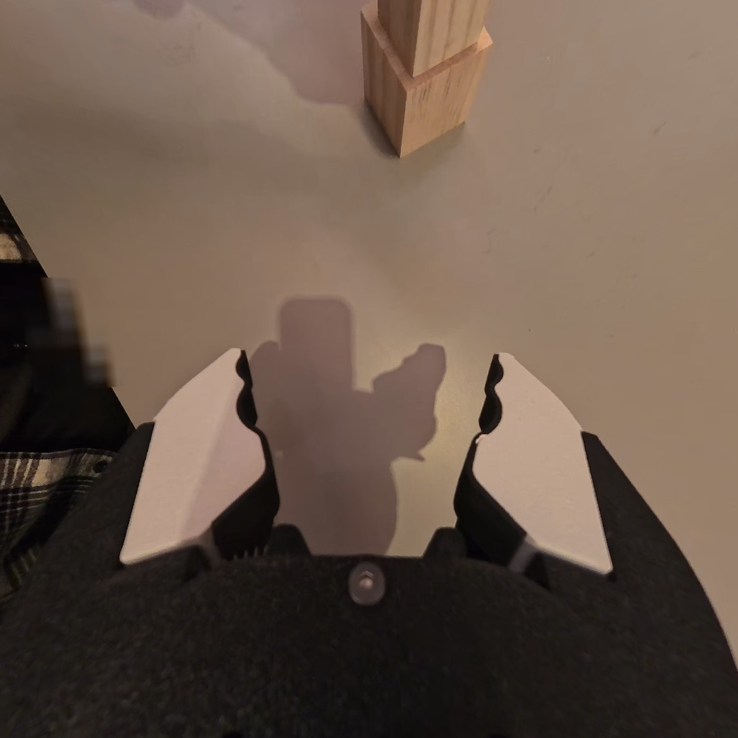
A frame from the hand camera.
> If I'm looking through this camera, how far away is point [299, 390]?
About 213 mm.
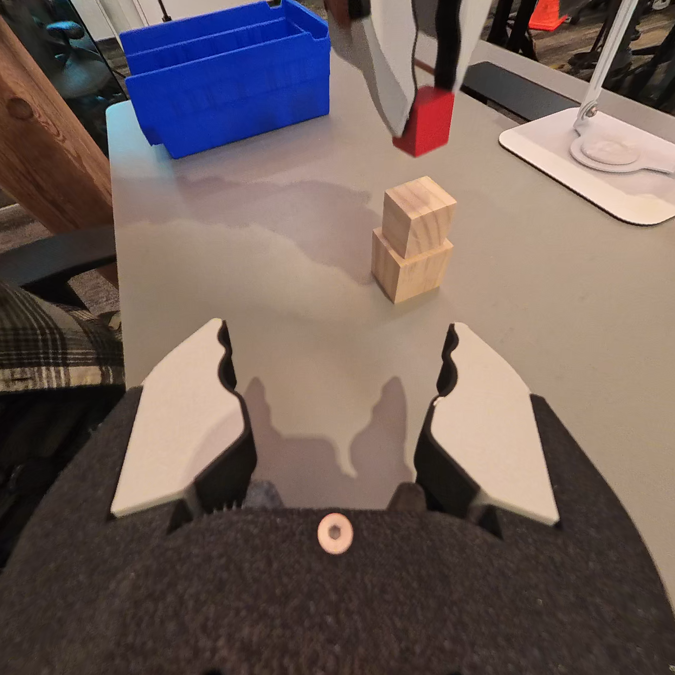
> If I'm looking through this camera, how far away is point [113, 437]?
About 69 mm.
